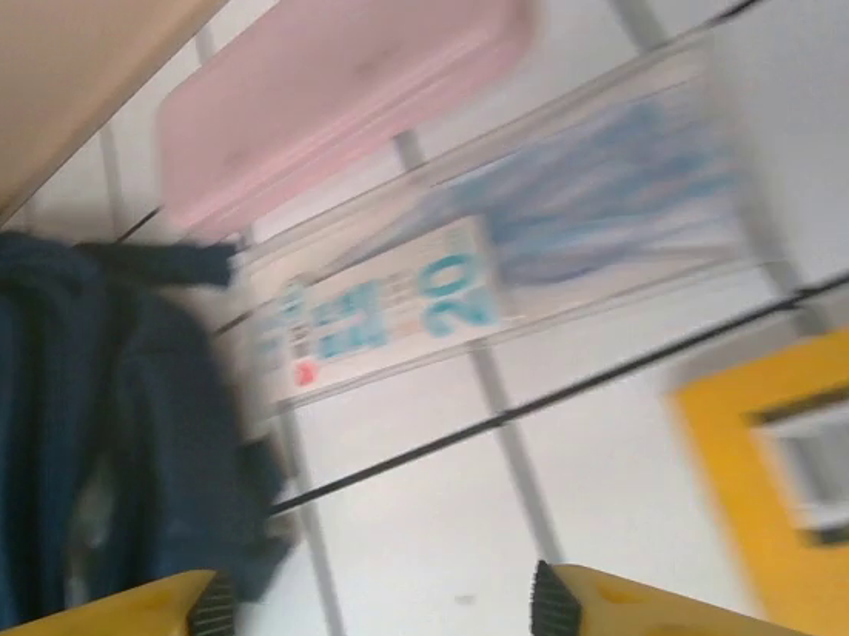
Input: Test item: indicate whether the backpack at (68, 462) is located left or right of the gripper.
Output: Left.
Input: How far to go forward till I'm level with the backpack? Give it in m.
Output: 0.144 m.
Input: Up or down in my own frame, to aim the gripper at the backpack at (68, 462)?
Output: Down.
